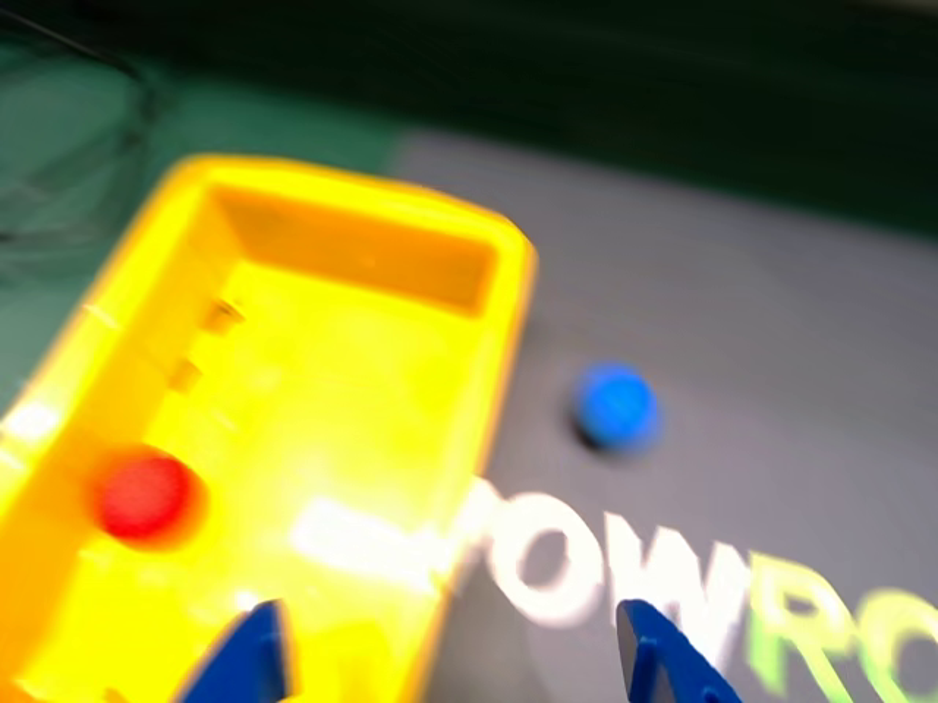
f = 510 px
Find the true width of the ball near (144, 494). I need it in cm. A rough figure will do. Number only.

3

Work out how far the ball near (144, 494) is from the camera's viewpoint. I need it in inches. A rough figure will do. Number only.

7

